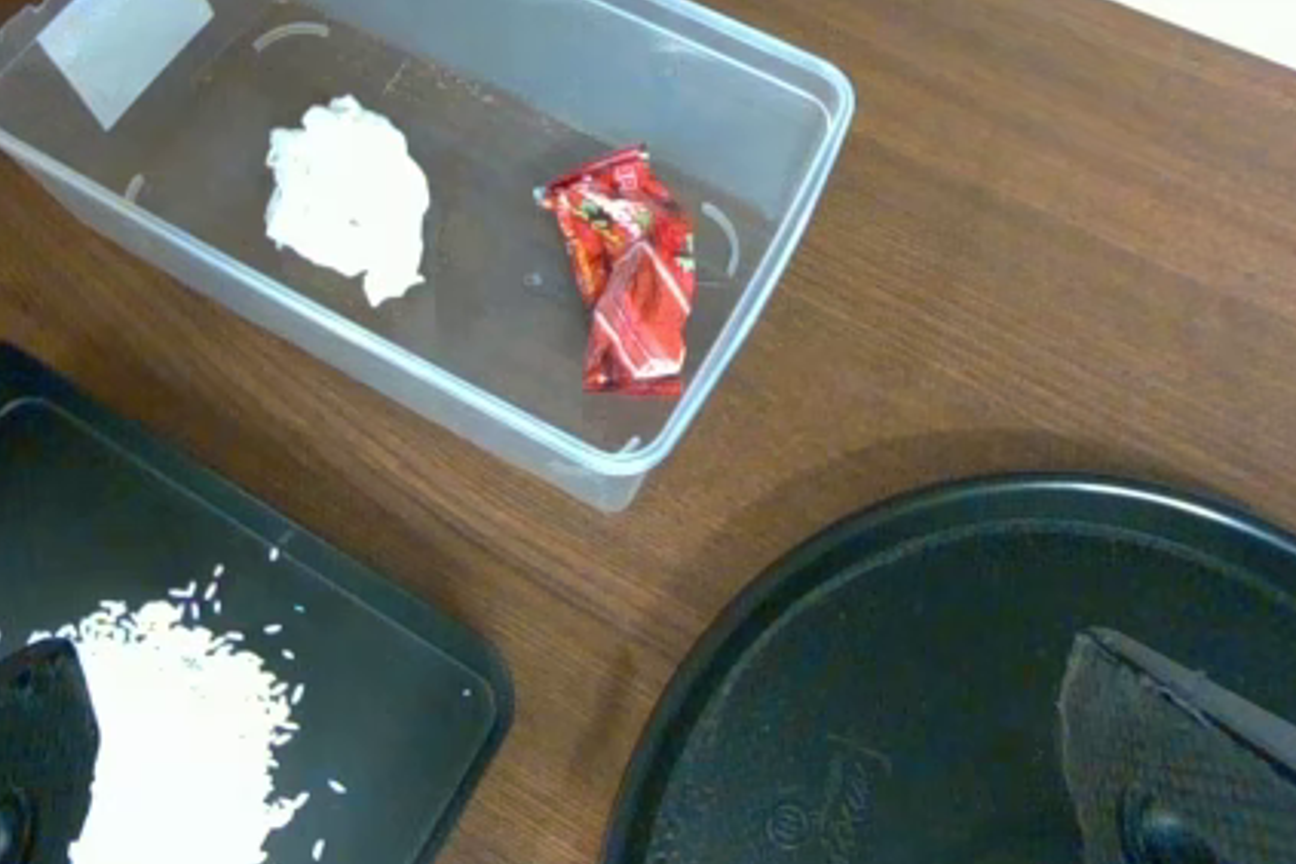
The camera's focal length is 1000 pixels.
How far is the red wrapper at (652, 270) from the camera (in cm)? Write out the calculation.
Actual size ≈ 5.1 cm
Endpoints: (581, 288), (694, 260)
Size in pixels = √((694 - 581)² + (288 - 260)²) = 116 px
Depth = focal length · actual size / size in pixels = 1000 · 5.1 / 116 = 44.0 cm
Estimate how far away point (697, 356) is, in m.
0.423
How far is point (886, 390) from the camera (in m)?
0.431
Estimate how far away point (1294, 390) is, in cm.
43.1
